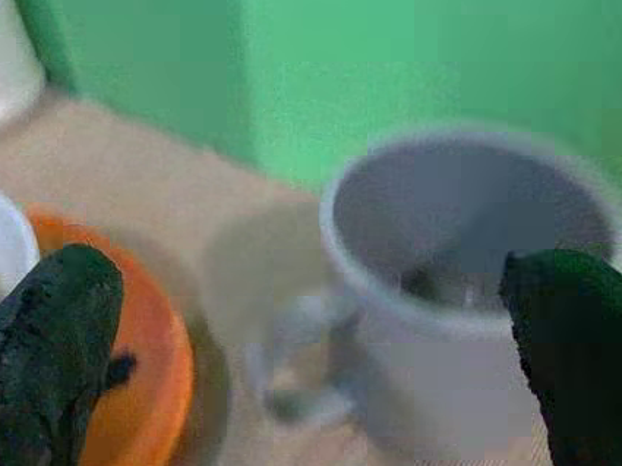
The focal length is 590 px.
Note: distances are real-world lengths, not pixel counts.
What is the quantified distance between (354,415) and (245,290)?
80 millimetres

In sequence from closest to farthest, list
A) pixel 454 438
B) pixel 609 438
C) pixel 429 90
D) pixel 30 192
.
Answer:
pixel 609 438 < pixel 454 438 < pixel 429 90 < pixel 30 192

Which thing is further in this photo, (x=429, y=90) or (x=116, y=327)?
(x=429, y=90)

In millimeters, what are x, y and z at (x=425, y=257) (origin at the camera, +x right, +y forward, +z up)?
(44, 234, -9)

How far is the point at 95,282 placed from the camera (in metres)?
0.09

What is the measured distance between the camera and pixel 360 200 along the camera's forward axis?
0.20m

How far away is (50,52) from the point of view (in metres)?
0.40

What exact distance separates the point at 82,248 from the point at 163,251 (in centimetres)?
20.9

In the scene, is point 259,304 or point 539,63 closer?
point 539,63

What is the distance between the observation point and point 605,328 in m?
0.08

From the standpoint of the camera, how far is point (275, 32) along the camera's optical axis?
10.70 inches

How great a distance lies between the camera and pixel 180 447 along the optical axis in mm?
214

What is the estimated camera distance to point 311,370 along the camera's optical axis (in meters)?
0.24

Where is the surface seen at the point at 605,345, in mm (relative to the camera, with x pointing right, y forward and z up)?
(37, 78, -14)

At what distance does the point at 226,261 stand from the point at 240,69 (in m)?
0.10

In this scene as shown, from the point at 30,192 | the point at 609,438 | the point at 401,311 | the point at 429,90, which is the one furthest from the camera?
the point at 30,192

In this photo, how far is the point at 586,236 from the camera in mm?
187

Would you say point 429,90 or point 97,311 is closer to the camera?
point 97,311

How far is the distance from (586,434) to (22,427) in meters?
0.07

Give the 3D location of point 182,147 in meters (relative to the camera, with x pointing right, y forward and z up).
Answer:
(-0.080, 0.364, 0.053)

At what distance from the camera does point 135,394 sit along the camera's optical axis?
217 millimetres

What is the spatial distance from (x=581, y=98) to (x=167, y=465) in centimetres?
19.2
